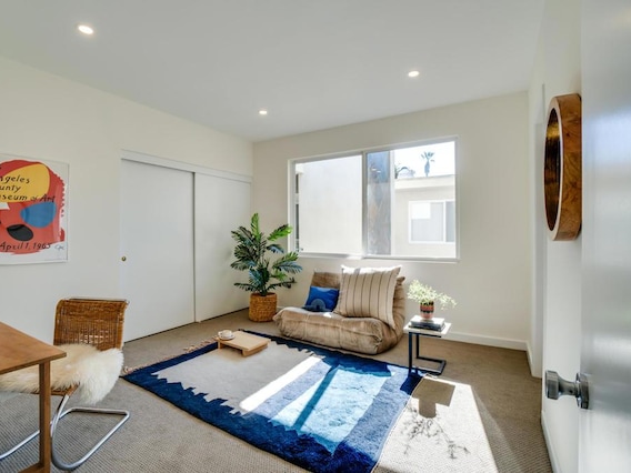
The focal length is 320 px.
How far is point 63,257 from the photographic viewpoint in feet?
9.90

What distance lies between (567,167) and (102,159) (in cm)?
386

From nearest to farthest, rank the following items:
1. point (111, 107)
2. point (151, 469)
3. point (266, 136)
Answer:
point (151, 469) → point (111, 107) → point (266, 136)

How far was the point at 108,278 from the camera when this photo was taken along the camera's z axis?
3.37 m

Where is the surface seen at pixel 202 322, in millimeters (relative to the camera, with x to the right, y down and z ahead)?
(-1582, 1202, 4467)

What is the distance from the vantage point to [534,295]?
113 inches

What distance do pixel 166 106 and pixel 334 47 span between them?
7.32ft

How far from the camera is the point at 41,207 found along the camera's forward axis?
2852mm

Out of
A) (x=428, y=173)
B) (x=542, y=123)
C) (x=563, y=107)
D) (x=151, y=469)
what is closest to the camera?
(x=563, y=107)

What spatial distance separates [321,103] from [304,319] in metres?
2.48

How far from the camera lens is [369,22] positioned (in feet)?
7.64

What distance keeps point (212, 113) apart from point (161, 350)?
2.85 meters

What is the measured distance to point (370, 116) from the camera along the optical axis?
4.18 metres

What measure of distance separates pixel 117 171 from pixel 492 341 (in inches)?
177

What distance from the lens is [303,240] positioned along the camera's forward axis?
16.6 ft

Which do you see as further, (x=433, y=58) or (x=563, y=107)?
(x=433, y=58)

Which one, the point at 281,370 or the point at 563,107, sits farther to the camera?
the point at 281,370

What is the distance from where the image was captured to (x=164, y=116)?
3.97m

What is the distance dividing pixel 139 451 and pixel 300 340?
2060 millimetres

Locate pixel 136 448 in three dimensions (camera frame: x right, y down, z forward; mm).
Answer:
(-1053, 1239, 1857)

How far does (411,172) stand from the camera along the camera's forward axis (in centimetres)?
417

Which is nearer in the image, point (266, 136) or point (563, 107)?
point (563, 107)

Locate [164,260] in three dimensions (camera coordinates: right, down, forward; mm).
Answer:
(-1936, 306, 4081)
